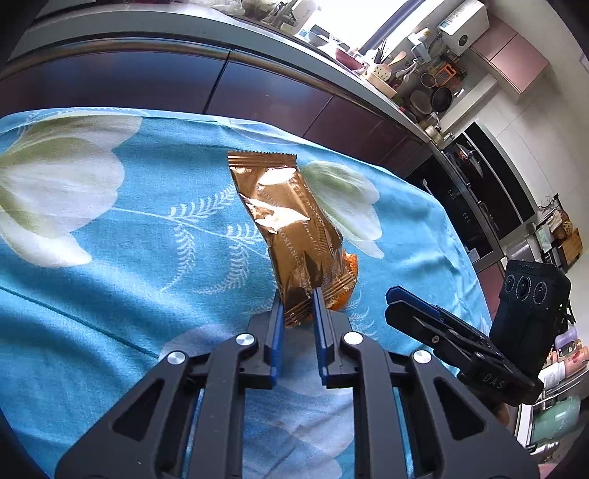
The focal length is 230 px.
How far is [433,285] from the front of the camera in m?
0.29

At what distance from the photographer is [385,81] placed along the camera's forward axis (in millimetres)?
1158

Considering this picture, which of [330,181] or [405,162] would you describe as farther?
[405,162]

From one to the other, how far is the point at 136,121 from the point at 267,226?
157 mm

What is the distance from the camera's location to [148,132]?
0.14 meters

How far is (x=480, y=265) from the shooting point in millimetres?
1108

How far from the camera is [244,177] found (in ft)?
0.41

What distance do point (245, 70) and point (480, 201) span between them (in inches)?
59.85

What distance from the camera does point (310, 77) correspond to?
46.3cm

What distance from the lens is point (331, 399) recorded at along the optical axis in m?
0.13

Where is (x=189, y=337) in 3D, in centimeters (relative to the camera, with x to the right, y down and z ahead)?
(-5.8, 5.3, 10.4)

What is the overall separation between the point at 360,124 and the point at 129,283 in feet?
2.84

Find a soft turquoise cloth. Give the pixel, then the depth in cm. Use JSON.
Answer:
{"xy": [110, 294], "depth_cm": 8.6}

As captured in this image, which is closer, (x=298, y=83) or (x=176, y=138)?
(x=176, y=138)

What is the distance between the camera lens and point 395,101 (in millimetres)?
1429

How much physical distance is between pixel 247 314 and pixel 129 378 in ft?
0.27

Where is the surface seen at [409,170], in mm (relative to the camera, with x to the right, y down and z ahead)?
(764, -461, 1362)

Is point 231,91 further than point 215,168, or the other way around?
point 231,91
